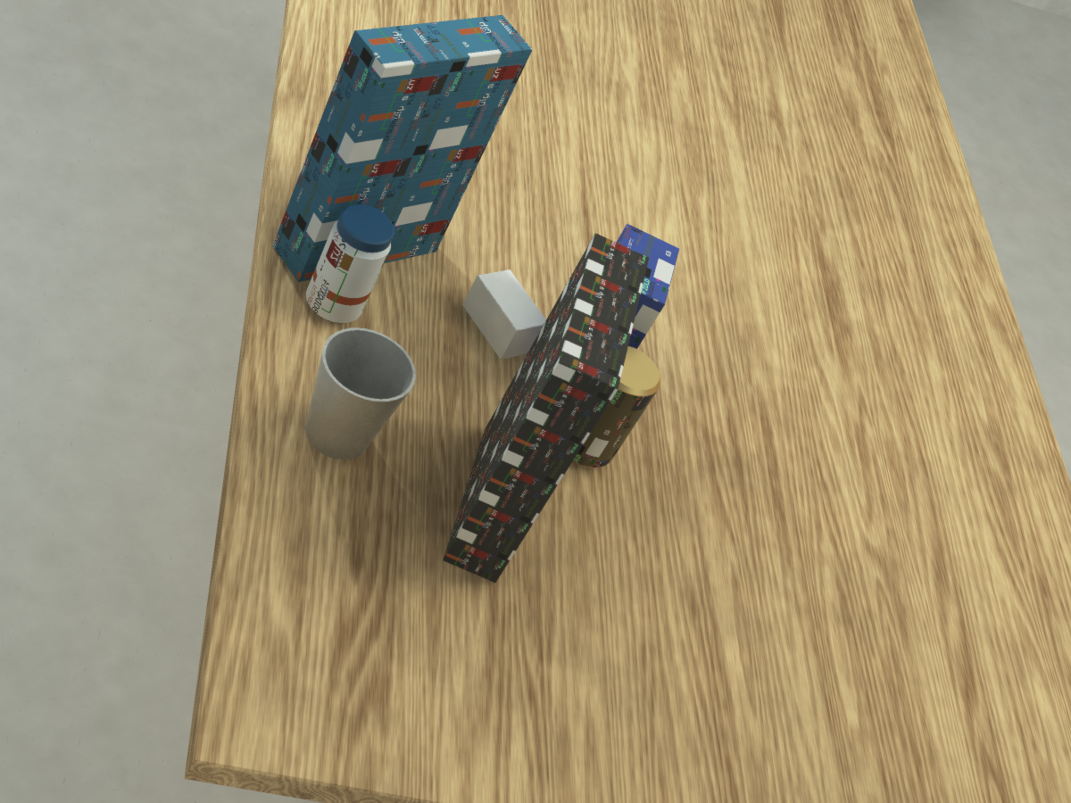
Operator: In this image, which is closer: the box at pixel (549, 408) or the jar at pixel (350, 263)? Reply in plain English.
Robot: Going with the box.
Operator: how far is the jar at pixel (350, 263) from the box at pixel (549, 408) in real life
Roughly is fine. Reply in plain English.
Robot: I'd say 34 centimeters.
Operator: what depth is the spot at pixel (577, 94) at
Roughly is fine. Reply in plain English.
Robot: It's roughly 213 centimeters from the lens.
Operator: For the log: distance between the spot at pixel (643, 295) and the spot at pixel (831, 713)? Roughly is fine. Reply in plain English.
Robot: Approximately 45 centimeters.
Operator: Where along the depth axis is the spot at pixel (643, 295), counting from the camera? Roughly is fine. Reply in plain English.
Robot: About 164 centimeters.
Operator: How far away from the viewer does the spot at pixel (949, 423) sit? Roughly is fine. Reply in plain English.
Robot: Its depth is about 197 centimeters.
Operator: How far does the spot at pixel (949, 423) sit from the spot at pixel (290, 222)? Roughly is fine. Reply in plain English.
Robot: Just about 82 centimeters.
